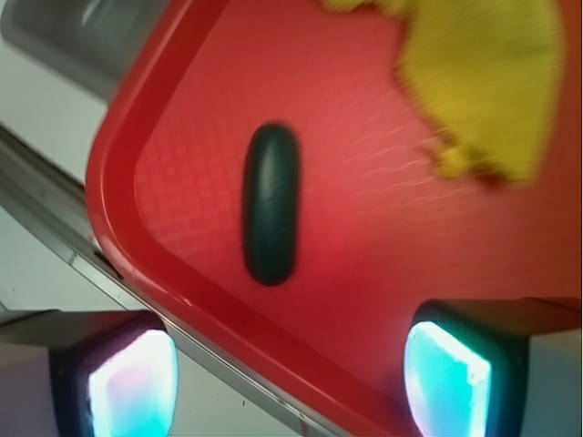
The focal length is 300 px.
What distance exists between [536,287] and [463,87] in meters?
0.12

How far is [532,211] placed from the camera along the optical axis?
6.02 inches

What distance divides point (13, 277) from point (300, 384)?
0.689 feet

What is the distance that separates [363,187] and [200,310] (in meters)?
0.11

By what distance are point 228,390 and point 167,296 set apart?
71 mm

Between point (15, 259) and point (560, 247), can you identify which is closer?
point (560, 247)

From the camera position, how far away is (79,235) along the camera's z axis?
0.19 m

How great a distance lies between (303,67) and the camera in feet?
0.55

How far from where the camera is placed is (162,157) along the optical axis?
179 millimetres

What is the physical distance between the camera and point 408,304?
0.16 m

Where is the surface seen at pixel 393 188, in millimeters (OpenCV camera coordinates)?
(64, -19, 163)

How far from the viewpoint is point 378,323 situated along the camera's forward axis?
0.540 ft

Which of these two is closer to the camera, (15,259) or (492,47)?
(492,47)

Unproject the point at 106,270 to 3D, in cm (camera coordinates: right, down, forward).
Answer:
(-11.0, 3.1, 18.9)

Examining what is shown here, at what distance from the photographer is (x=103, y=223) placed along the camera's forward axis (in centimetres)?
16.3

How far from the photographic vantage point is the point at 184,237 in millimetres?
178

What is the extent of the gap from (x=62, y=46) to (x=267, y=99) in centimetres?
15.6

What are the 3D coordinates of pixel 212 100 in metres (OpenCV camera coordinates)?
(-0.038, -0.072, 0.174)

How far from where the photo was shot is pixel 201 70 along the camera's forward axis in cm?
17.5

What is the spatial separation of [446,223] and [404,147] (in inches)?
1.85
